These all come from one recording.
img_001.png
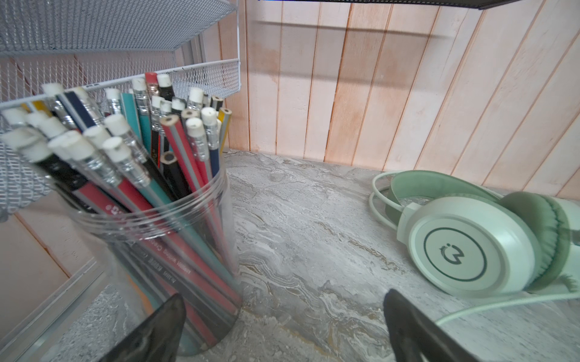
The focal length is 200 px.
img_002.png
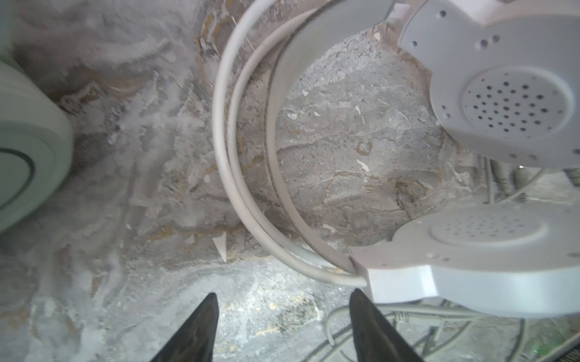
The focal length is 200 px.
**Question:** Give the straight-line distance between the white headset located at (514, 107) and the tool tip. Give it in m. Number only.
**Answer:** 0.173

